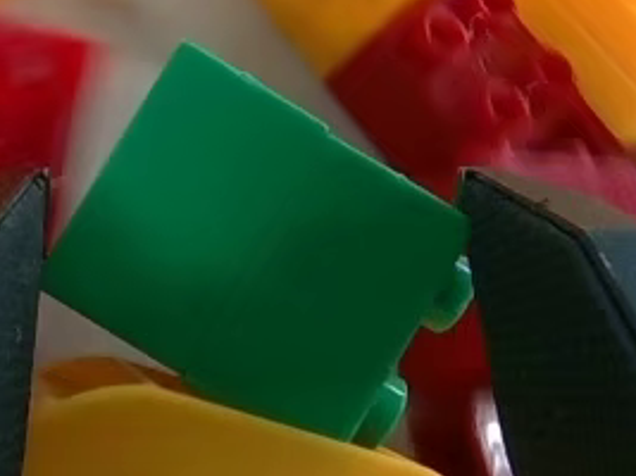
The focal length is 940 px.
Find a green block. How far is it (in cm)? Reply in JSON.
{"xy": [258, 255], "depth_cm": 10.0}
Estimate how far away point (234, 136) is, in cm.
10.2
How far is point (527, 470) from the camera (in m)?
0.086
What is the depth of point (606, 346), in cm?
7.0
